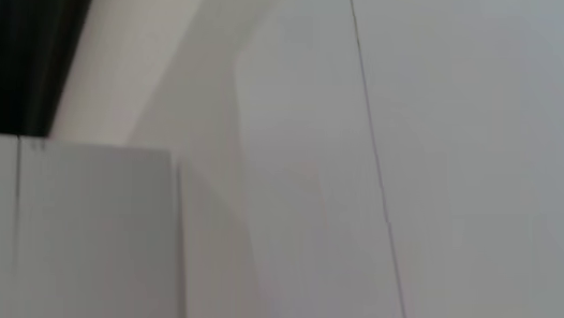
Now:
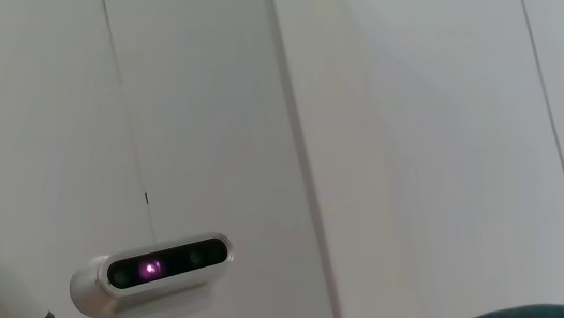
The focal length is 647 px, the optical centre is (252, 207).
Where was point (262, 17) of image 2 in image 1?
[169, 252]
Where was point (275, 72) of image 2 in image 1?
[171, 305]
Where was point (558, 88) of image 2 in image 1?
out of view
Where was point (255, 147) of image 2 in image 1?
out of view
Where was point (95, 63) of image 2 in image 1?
out of view
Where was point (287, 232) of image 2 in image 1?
out of view
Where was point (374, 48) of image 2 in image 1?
[269, 306]
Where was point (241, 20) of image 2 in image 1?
[149, 251]
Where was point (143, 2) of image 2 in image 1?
[56, 217]
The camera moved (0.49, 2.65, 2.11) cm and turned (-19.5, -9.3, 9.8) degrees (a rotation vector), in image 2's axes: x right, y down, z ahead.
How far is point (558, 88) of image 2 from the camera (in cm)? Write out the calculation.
Same point in image 1: out of view, so can't triangulate
Depth by eye ≈ 66.8 cm
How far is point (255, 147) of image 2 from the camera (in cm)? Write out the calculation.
Same point in image 1: out of view, so can't triangulate
Depth by eye ≈ 147.1 cm
